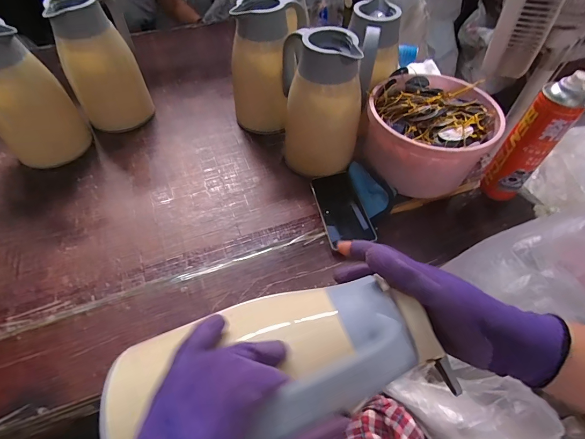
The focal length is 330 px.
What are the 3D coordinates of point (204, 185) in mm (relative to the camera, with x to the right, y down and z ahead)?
(-170, -65, 630)

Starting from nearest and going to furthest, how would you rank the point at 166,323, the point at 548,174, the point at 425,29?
the point at 166,323 → the point at 548,174 → the point at 425,29

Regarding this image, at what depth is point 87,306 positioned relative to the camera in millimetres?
478

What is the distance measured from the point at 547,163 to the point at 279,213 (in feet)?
3.304

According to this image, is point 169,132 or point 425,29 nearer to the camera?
point 169,132

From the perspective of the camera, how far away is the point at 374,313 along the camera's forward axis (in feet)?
0.849

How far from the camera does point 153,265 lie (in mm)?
519

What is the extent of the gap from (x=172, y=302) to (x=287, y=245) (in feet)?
0.653

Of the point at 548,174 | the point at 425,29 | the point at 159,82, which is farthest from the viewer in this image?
the point at 425,29

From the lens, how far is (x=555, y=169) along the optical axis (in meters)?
1.045

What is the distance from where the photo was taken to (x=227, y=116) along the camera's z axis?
30.10 inches

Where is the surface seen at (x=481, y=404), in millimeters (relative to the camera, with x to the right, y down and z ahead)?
(251, 246, 437)

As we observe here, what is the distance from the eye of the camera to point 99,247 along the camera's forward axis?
543mm

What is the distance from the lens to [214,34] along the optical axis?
3.333 ft

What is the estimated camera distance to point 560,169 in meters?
1.018

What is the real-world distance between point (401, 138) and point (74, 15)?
59.8 centimetres

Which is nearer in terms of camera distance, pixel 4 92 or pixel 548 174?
pixel 4 92

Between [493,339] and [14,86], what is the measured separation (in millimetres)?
759

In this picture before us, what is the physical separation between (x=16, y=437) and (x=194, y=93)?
73.3 centimetres

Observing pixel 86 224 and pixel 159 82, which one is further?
pixel 159 82

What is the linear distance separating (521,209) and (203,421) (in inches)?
26.13

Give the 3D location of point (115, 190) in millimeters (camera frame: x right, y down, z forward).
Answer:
(-333, -55, 615)

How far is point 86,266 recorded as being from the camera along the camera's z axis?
520 mm
